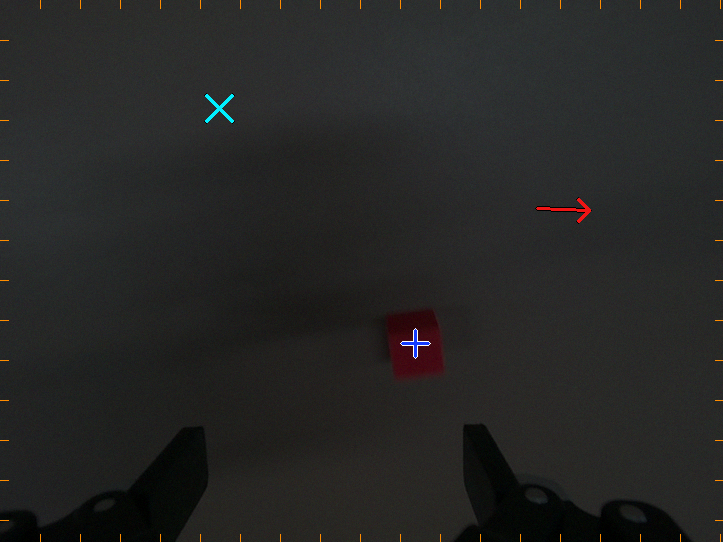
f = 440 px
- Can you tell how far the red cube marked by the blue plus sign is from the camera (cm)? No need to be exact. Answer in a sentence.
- Measured from the camera, the red cube marked by the blue plus sign is 30 cm away.
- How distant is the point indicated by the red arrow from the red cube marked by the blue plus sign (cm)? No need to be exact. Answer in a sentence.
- The vector from the red cube marked by the blue plus sign to the point indicated by the red arrow has a length of 15 cm.
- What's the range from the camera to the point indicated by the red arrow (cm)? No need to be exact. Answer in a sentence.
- The photo places the point indicated by the red arrow at a depth of 30 cm.
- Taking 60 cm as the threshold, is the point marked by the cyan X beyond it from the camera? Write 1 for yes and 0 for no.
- 0
